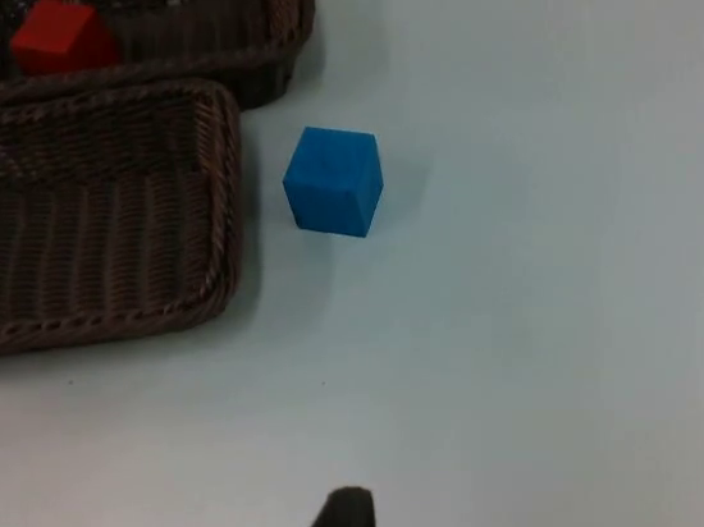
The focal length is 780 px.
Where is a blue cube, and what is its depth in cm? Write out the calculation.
Position in the image: (334, 184)
Opposite edges: (326, 232), (339, 130)
Size in the image = √((339 - 326)² + (232 - 130)²) = 103 px
Real size ≈ 6.7 cm
Depth = focal length · real size / size in the image = 780 · 6.7 / 103 = 50.7 cm
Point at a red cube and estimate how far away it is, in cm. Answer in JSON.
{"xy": [60, 37], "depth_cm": 55.8}
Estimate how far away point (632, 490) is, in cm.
41.7
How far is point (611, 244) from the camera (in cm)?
50.3
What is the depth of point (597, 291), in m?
0.48
